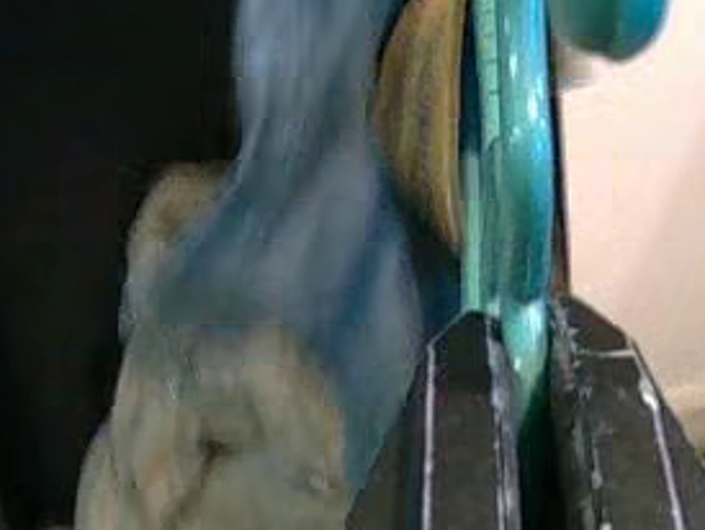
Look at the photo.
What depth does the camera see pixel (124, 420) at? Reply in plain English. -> 1164 mm from the camera.
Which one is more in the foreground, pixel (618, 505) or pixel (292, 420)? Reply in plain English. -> I'd say pixel (618, 505).
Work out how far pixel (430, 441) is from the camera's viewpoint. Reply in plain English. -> Around 80 mm.
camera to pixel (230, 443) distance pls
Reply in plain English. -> The depth is 1091 mm.
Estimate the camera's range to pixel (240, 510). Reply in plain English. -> It's roughly 1103 mm from the lens.
